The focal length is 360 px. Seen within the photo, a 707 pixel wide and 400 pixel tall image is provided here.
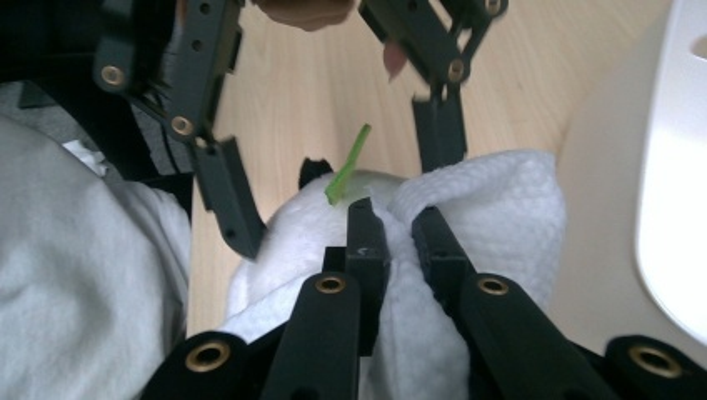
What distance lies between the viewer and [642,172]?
18.1 centimetres

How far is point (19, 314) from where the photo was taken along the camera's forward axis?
29.8 centimetres

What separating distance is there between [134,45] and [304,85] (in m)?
0.30

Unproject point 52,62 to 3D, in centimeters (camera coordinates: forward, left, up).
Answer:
(35.4, 29.6, 13.5)

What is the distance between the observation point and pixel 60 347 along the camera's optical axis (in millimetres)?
306

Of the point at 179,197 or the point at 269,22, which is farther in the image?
the point at 179,197

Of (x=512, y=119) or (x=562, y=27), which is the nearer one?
(x=512, y=119)

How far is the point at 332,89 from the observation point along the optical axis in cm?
38.8

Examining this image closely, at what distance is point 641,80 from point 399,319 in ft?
0.82

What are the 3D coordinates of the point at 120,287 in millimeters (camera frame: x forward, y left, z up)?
(357, 230, -87)

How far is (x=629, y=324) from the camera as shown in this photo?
178 mm

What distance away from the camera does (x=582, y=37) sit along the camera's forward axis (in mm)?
421

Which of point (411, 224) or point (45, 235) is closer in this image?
point (411, 224)

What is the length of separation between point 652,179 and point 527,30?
1.032ft

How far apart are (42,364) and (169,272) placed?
12.8 cm

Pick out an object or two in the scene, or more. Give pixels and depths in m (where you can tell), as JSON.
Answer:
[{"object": "white cloth", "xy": [492, 207], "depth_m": 0.104}, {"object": "green leaf-like strip", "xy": [350, 167]}]

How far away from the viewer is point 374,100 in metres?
0.38

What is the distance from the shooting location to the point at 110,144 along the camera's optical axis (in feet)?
1.65
